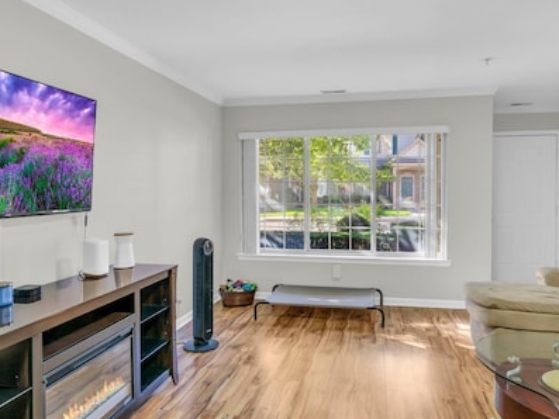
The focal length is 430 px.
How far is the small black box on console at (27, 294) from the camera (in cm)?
197.1
